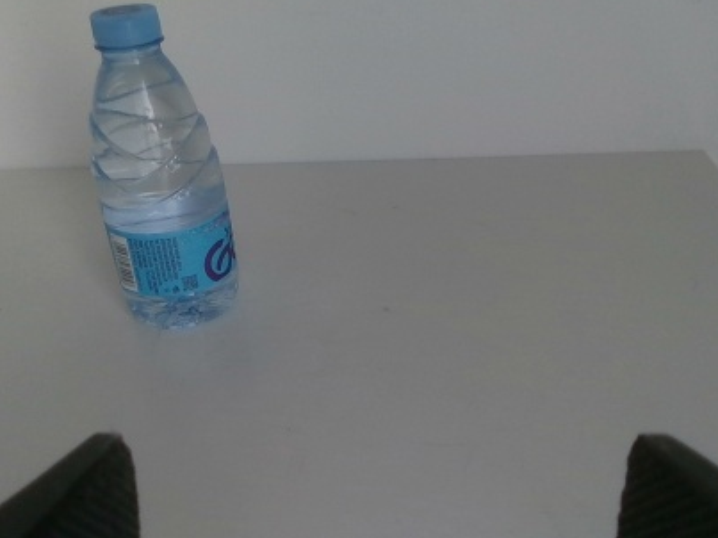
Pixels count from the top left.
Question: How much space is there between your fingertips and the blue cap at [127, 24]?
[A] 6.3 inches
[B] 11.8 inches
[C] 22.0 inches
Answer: [B]

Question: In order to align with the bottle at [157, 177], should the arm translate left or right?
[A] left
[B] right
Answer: [A]

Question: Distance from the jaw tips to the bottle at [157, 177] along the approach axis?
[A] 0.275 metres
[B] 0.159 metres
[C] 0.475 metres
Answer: [A]

